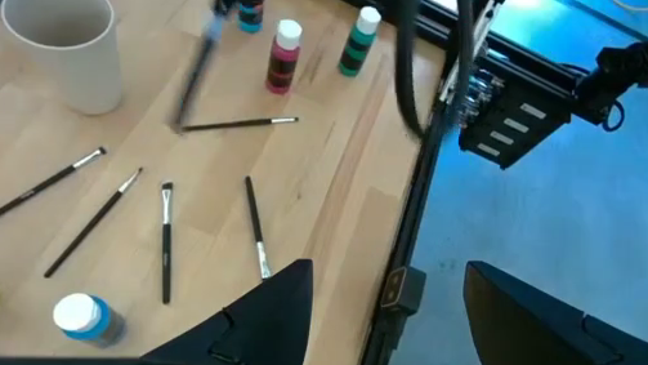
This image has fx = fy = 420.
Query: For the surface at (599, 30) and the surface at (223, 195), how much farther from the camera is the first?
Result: ~74.6 inches.
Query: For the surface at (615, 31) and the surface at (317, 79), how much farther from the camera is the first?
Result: ~71.5 inches.
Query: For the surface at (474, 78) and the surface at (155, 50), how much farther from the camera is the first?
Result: ~6.7 inches.
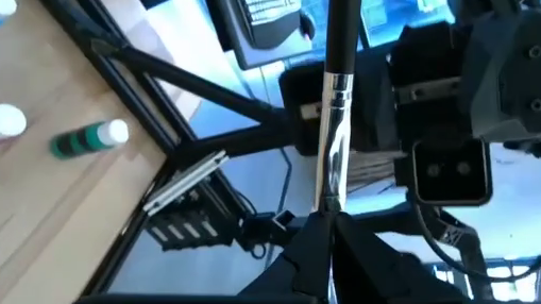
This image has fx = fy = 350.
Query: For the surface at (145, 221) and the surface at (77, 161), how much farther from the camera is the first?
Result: ~3.0 inches.
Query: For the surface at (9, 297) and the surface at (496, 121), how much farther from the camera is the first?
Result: ~8.8 inches.
